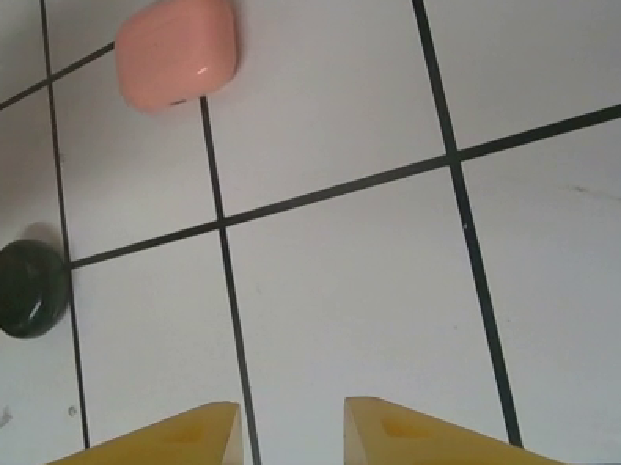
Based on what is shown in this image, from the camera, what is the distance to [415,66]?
215 mm

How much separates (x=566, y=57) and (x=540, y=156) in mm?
31

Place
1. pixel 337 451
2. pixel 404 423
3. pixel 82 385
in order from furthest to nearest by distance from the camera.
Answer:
pixel 82 385, pixel 337 451, pixel 404 423

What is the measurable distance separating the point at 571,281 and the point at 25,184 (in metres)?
0.272

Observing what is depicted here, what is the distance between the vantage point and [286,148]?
241mm

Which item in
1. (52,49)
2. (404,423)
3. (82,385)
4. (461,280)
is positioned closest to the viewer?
(404,423)

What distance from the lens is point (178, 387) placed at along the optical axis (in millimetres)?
266

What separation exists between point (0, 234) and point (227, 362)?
0.556 feet

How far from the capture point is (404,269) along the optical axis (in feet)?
0.707

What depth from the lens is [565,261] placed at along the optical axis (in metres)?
0.190

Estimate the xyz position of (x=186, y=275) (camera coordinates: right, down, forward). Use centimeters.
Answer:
(-5.3, 1.8, 26.6)

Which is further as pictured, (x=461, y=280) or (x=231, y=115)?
(x=231, y=115)

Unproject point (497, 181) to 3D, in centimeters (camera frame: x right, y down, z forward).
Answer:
(5.9, -1.6, 20.0)

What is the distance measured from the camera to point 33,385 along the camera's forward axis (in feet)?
1.037

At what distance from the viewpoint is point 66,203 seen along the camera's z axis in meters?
0.308

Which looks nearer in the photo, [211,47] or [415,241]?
[415,241]

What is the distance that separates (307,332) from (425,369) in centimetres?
4.7

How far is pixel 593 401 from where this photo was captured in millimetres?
185

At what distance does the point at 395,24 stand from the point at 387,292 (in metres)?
0.095

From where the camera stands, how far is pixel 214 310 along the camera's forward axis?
0.844 feet

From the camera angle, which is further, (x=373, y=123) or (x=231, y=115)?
(x=231, y=115)

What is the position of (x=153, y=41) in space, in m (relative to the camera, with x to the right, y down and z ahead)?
(-0.065, -0.079, 0.252)

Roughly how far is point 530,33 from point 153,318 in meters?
0.189
